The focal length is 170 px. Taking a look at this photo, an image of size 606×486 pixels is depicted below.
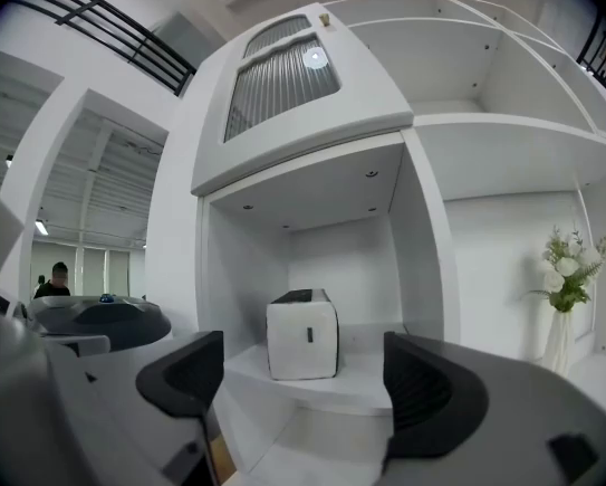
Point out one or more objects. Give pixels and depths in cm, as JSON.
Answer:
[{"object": "shelf", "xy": [357, 397], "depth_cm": 11.5}]

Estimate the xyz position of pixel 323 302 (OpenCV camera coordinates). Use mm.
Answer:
(21, 60, 166)

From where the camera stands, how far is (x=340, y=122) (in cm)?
14.6

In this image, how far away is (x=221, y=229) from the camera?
238 mm

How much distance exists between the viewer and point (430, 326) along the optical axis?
0.134 meters

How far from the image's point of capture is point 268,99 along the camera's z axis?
199 mm

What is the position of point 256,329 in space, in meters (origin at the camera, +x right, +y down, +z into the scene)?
(-0.083, 0.151, 0.269)

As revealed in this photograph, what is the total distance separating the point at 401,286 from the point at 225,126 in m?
0.420

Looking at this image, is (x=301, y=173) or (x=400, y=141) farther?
(x=301, y=173)

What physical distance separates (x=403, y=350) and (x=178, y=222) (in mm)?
903

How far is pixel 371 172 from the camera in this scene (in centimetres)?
18.8

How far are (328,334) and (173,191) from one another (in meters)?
1.015

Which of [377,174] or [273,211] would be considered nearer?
[377,174]

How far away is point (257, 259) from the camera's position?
12.20 inches

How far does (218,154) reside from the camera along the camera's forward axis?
210mm

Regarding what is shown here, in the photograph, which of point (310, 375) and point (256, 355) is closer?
point (310, 375)

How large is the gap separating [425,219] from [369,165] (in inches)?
3.37

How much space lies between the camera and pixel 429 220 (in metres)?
0.123
